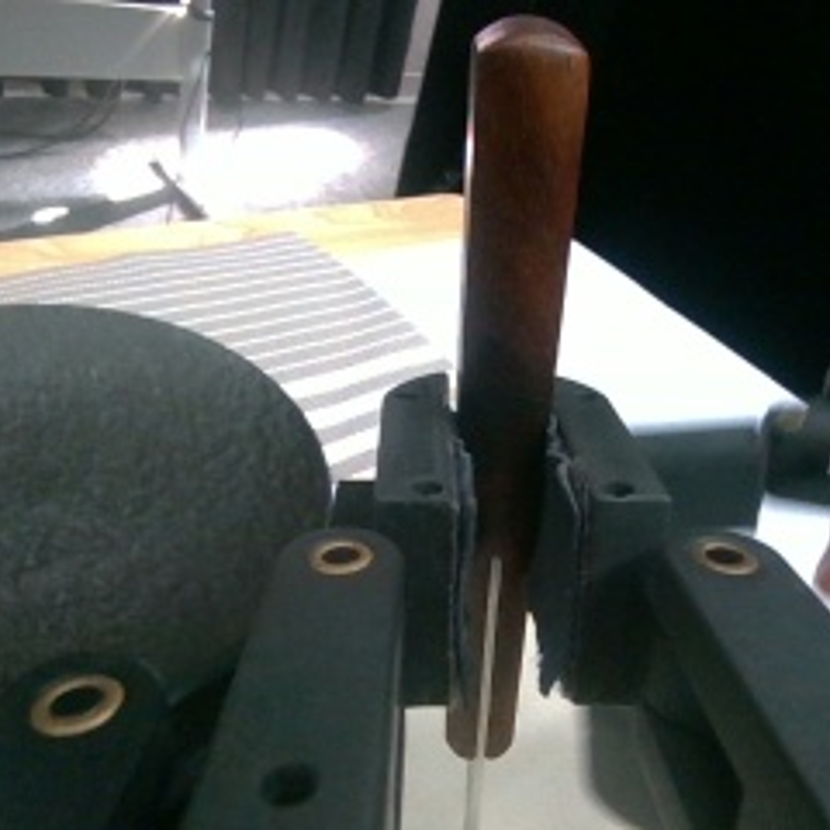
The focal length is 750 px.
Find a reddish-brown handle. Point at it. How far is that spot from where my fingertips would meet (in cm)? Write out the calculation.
Where the fingertips would meet: pixel (482, 465), depth: about 11.4 cm
Reddish-brown handle: pixel (527, 63), depth: about 7.5 cm
Forward = object depth - fingertip depth = 7.5 - 11.4 = -3.9 cm
Right of the fingertips: about 0.1 cm
Down from the fingertips: about -4.3 cm
Distance = sqrt(forward^2 + right^2 + down^2) = sqrt((-3.9)^2 + 0.1^2 + (-4.3)^2) = 5.8 cm
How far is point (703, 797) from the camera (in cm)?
7.1
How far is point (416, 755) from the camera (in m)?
0.247
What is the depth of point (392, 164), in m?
2.266
